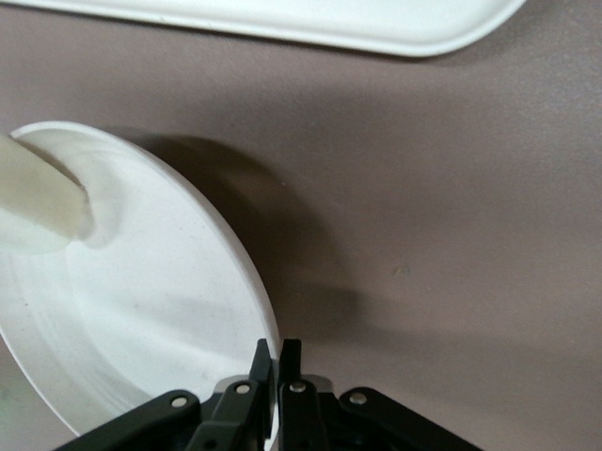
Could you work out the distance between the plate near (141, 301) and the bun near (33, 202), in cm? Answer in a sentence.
Taking depth into account, the plate near (141, 301) and the bun near (33, 202) are 6.8 cm apart.
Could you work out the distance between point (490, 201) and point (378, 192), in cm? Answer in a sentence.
Taking depth into account, point (490, 201) and point (378, 192) are 4.2 cm apart.
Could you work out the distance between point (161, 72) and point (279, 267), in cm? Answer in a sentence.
Taking depth into account, point (161, 72) and point (279, 267) are 10.7 cm apart.
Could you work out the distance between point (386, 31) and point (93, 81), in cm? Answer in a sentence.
Taking depth into account, point (386, 31) and point (93, 81) are 14.8 cm apart.
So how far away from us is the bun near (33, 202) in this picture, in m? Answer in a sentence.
The bun near (33, 202) is at a depth of 0.156 m.
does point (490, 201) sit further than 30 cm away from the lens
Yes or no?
no
